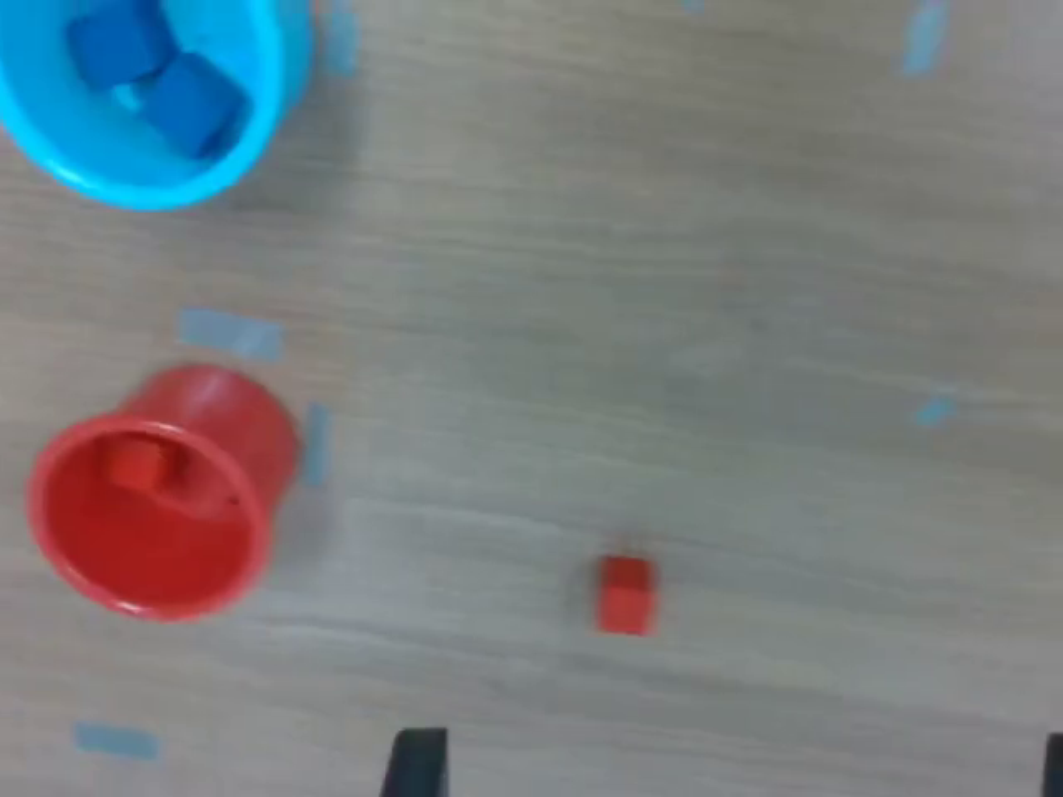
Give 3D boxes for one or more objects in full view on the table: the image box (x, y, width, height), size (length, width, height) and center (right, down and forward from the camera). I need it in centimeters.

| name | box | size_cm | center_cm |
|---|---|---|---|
| red cup | [28, 365, 273, 256] | [9.2, 9.1, 7.4] | [-14.9, 3.3, 43.5] |

